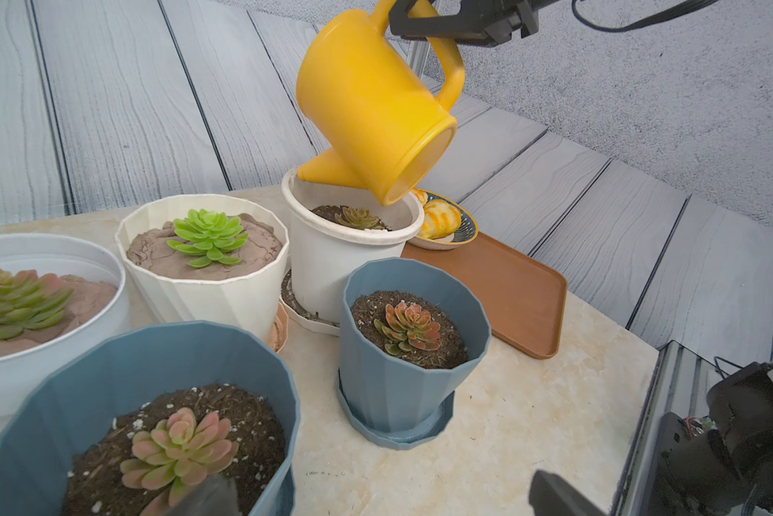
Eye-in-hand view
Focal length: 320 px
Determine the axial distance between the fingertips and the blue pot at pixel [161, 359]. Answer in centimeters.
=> 11.0 centimeters
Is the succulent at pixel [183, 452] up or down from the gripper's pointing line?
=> down
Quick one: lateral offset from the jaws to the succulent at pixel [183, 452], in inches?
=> left by 4.4 inches
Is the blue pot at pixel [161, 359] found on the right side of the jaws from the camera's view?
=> no
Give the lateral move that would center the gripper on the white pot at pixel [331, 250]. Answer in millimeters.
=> left by 42 millimeters
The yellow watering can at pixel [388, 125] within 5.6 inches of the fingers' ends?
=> no
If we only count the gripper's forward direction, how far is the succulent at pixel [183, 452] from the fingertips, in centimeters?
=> 6.9 centimeters
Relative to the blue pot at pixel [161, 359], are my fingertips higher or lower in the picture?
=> lower
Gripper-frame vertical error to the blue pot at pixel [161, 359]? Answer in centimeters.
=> down by 3.8 centimeters
